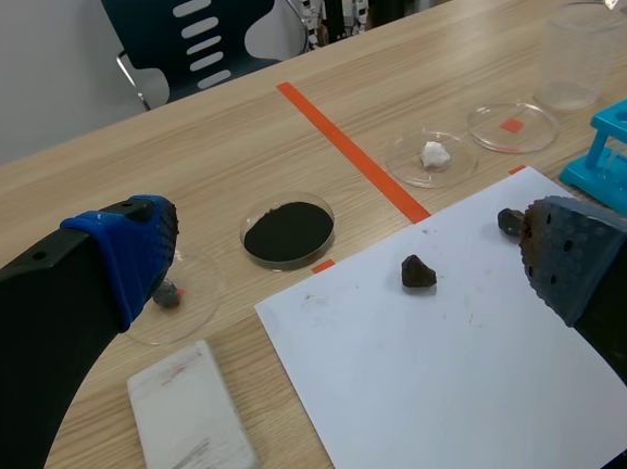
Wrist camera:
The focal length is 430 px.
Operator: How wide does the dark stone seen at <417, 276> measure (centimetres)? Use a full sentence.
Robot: The width of the dark stone seen at <417, 276> is 2.4 cm.
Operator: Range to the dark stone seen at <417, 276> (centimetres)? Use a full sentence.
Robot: The estimated depth of the dark stone seen at <417, 276> from the camera is 32.6 cm.
